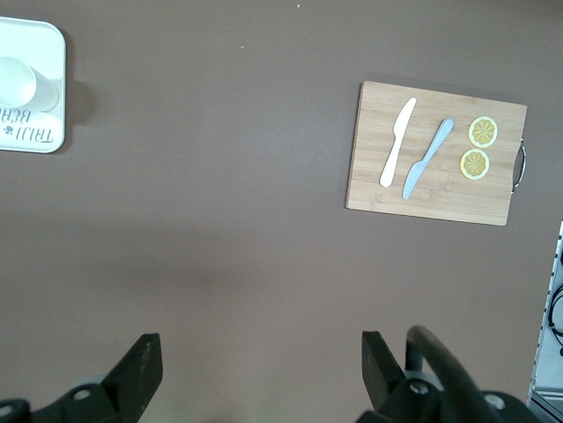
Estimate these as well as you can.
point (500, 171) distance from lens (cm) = 66
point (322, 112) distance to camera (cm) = 64
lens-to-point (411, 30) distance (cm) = 63
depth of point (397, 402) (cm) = 10
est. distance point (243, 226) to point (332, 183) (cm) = 19
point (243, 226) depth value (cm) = 65
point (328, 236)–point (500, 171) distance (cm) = 36
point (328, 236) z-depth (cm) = 66
